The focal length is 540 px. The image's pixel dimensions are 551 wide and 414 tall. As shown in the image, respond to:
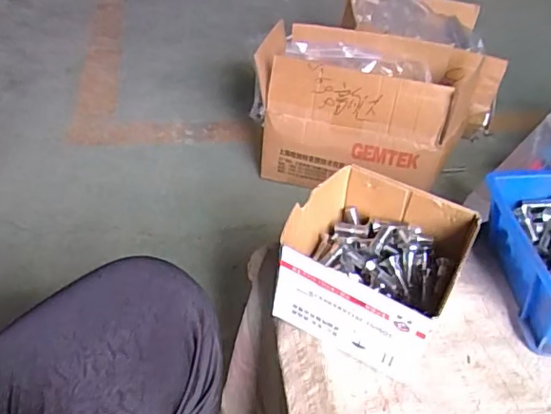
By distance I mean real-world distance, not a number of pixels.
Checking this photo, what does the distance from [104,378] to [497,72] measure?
1.122 metres

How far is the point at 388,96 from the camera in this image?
39.71 inches

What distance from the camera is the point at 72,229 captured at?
3.351 ft

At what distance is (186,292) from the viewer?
1.299 ft

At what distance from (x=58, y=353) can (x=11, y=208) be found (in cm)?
79.8

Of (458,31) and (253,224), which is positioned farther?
(458,31)

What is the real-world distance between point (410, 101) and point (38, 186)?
76.0cm

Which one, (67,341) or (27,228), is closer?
(67,341)

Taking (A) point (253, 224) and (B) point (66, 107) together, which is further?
(B) point (66, 107)

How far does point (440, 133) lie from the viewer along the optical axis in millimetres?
1025

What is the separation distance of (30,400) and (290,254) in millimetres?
204

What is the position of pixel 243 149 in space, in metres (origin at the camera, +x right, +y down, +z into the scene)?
(-0.074, -0.134, 1.272)

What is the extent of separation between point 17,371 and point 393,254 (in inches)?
12.25

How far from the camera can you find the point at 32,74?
1551 millimetres

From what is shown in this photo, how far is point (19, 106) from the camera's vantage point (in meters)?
1.390

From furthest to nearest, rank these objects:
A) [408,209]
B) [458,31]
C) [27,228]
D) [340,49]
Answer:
[458,31] → [340,49] → [27,228] → [408,209]

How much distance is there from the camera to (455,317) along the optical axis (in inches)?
19.65

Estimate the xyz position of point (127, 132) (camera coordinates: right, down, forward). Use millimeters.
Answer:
(-357, -180, 1313)

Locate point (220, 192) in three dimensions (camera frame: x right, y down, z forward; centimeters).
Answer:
(-11.6, -3.1, 115.4)

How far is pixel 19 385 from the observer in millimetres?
347

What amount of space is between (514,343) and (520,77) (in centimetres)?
152.2

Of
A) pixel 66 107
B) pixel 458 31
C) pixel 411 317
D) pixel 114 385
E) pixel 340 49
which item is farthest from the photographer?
pixel 66 107

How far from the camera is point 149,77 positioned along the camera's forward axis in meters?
1.600
